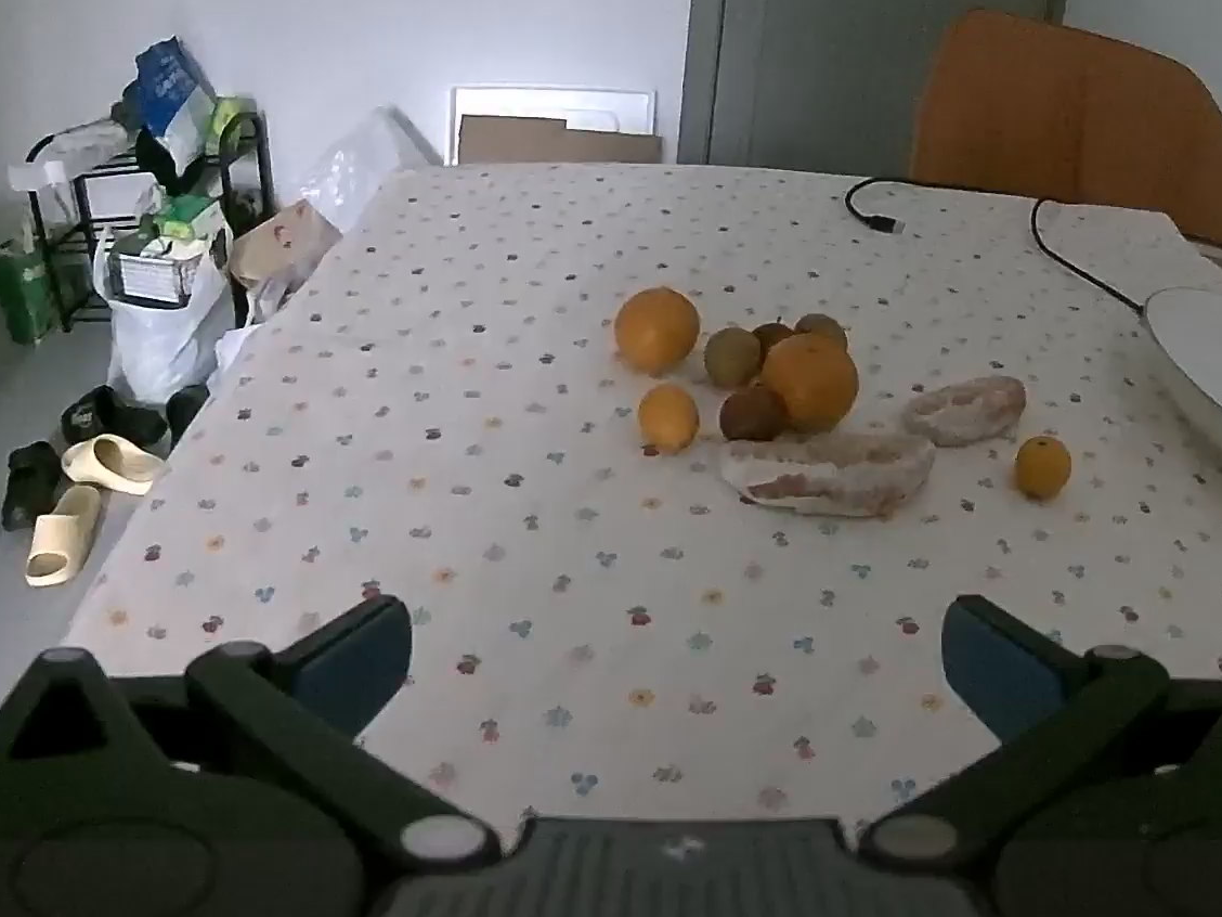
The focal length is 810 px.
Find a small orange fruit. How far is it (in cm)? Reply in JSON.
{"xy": [807, 369], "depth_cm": 32.6}
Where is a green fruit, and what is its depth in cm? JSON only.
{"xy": [735, 354], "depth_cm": 35.6}
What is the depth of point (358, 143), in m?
1.509
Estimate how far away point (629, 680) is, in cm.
23.0
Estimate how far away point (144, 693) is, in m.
0.077
